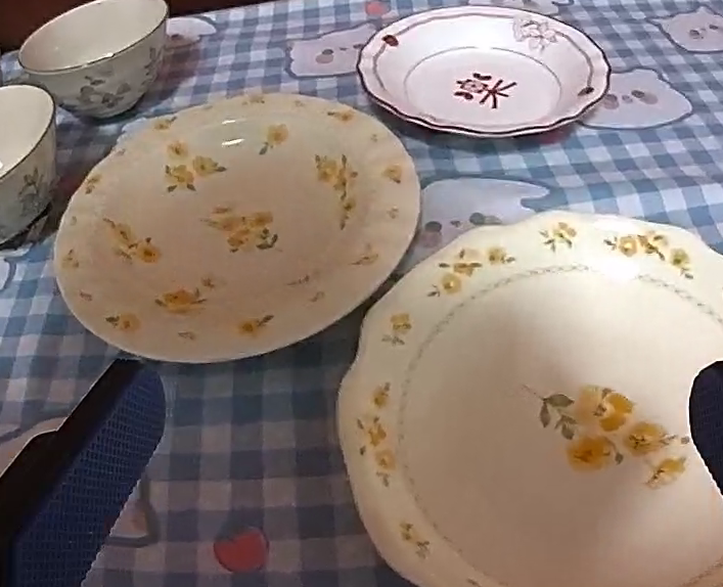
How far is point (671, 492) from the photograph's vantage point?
0.766 feet

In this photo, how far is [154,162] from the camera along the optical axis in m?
0.38

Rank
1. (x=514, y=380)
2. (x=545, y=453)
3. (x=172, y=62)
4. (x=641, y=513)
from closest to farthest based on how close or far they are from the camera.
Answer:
(x=641, y=513), (x=545, y=453), (x=514, y=380), (x=172, y=62)

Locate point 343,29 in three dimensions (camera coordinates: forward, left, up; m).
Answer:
(0.522, 0.019, 0.231)

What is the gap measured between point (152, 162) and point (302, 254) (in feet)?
0.39

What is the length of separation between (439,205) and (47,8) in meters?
0.46

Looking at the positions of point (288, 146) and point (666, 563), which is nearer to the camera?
point (666, 563)

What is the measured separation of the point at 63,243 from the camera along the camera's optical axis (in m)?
0.32

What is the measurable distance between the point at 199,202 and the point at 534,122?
0.732 feet

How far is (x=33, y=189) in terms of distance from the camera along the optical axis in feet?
1.10

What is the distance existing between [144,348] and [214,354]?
0.03 metres

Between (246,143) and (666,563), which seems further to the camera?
(246,143)

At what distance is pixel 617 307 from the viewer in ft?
0.95

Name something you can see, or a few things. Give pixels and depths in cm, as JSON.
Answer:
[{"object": "scalloped yellow-flower plate", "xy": [534, 385], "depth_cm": 27.6}, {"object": "round yellow-flower plate", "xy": [227, 221], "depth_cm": 36.3}, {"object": "small red-rimmed plate", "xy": [483, 73], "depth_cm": 44.2}]

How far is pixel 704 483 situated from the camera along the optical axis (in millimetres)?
232

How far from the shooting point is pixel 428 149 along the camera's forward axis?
0.40m

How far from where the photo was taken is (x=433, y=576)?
0.665 feet

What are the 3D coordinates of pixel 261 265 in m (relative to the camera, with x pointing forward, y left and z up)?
(0.337, 0.054, 0.014)
